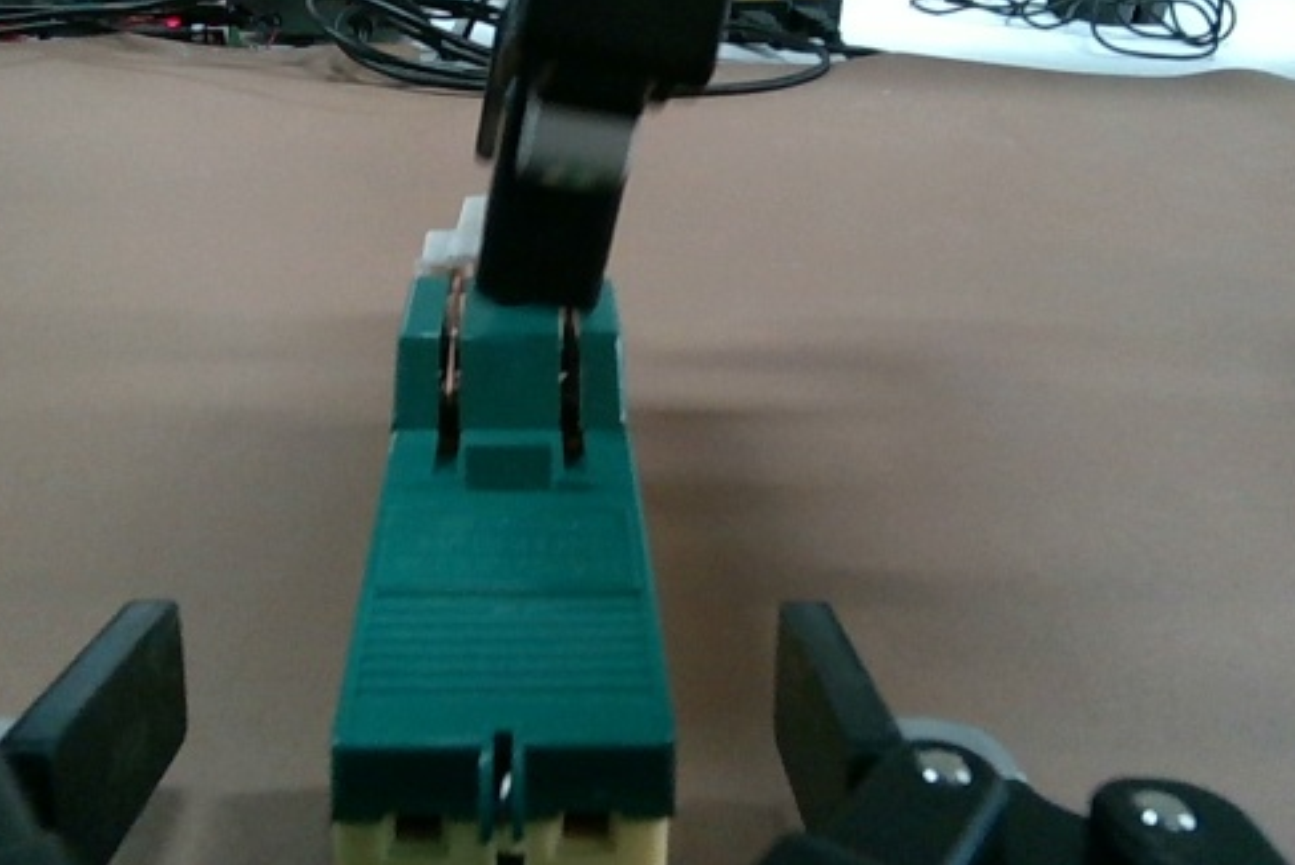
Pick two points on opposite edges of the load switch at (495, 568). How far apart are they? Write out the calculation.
Real span ~ 4.3 cm
Edge pixels: (364, 563), (651, 574)
Span in pixels = sqrt((651 - 364)**2 + (574 - 563)**2) = 287 px
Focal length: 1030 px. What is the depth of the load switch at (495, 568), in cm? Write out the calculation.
Distance from the camera = focal length * real span / span in pixels = 1030 * 4.3 / 287 = 15.4 cm
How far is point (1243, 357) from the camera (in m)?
0.288
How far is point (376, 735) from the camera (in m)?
0.128
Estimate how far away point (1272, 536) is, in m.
0.215
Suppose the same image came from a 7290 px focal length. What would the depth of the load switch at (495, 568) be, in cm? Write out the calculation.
Distance from the camera = focal length * real span / span in pixels = 7290 * 4.3 / 287 = 109.2 cm
